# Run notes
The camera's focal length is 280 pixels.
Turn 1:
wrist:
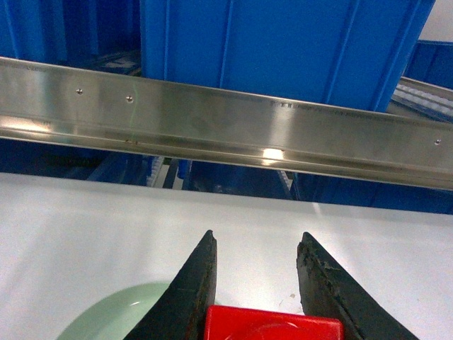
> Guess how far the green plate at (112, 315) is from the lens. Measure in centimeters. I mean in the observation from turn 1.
around 27.4 centimetres
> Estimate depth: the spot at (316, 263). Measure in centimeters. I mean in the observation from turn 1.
around 8.0 centimetres
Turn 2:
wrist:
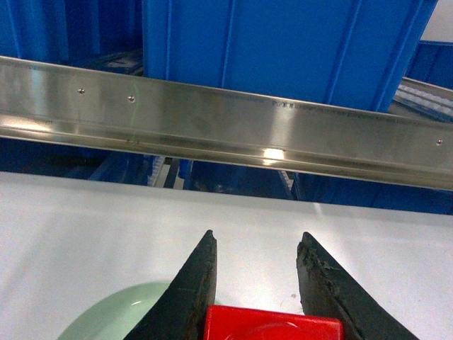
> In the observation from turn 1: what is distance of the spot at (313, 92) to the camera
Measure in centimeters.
around 34.9 centimetres
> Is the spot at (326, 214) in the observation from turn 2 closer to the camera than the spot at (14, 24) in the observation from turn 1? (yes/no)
no
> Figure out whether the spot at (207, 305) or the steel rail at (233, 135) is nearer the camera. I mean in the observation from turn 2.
the spot at (207, 305)
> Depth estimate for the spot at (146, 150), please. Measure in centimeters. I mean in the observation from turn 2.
around 37.8 centimetres
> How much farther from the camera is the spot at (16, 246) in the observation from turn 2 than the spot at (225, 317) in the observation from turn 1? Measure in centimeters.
26.7 centimetres
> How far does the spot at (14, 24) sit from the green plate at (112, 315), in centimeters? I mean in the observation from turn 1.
around 31.5 centimetres
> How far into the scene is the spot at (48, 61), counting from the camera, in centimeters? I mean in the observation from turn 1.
around 31.9 centimetres
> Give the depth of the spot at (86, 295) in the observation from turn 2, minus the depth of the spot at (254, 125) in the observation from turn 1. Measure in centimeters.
-5.7 centimetres
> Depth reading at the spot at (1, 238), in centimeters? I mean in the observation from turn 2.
around 33.8 centimetres
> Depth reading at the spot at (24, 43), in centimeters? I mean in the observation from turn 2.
around 30.5 centimetres
